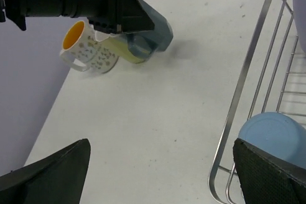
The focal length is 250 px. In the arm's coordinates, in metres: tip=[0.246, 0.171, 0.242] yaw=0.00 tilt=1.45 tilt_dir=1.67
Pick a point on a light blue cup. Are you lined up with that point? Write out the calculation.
Light blue cup: at (285, 143)
Going straight down, the gripper lands at: (269, 198)
Offset right in the image ~ 0.053 m
Offset up in the image ~ 0.017 m
Image right, in the arm's axes = (cos(yaw), sin(yaw)) = (cos(0.00), sin(0.00)) = (1.000, 0.000)
Image up, in the arm's axes = (-sin(yaw), cos(yaw)) = (0.000, 1.000)
Move = offset right * image right + offset up * image up = 0.053 * (1.000, 0.000) + 0.017 * (0.000, 1.000) = (0.053, 0.017) m
Target = tip + move = (0.246, 0.171) + (0.053, 0.017) = (0.299, 0.188) m
Length of the move = sqrt(0.053**2 + 0.017**2) = 0.056 m
Lined up (within 0.02 m)? 0.056 >= 0.02, so no
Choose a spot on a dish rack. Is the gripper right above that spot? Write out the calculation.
Dish rack: at (250, 99)
Going straight down, the gripper lands at: (269, 198)
Offset right in the image ~ 0.003 m
Offset up in the image ~ 0.146 m
Image right, in the arm's axes = (cos(yaw), sin(yaw)) = (cos(0.00), sin(0.00)) = (1.000, 0.000)
Image up, in the arm's axes = (-sin(yaw), cos(yaw)) = (0.000, 1.000)
Move = offset right * image right + offset up * image up = 0.003 * (1.000, 0.000) + 0.146 * (0.000, 1.000) = (0.003, 0.146) m
Target = tip + move = (0.246, 0.171) + (0.003, 0.146) = (0.249, 0.317) m
Length of the move = sqrt(0.003**2 + 0.146**2) = 0.146 m
Lined up (within 0.02 m)? 0.146 >= 0.02, so no
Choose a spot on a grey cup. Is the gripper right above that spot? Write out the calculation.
Grey cup: at (155, 31)
Going straight down, the gripper lands at: (269, 198)
Offset right in the image ~ -0.106 m
Offset up in the image ~ 0.277 m
Image right, in the arm's axes = (cos(yaw), sin(yaw)) = (cos(0.00), sin(0.00)) = (1.000, 0.000)
Image up, in the arm's axes = (-sin(yaw), cos(yaw)) = (0.000, 1.000)
Move = offset right * image right + offset up * image up = -0.106 * (1.000, 0.000) + 0.277 * (0.000, 1.000) = (-0.106, 0.277) m
Target = tip + move = (0.246, 0.171) + (-0.106, 0.277) = (0.140, 0.448) m
Length of the move = sqrt((-0.106)**2 + 0.277**2) = 0.297 m
Lined up (within 0.02 m)? 0.297 >= 0.02, so no
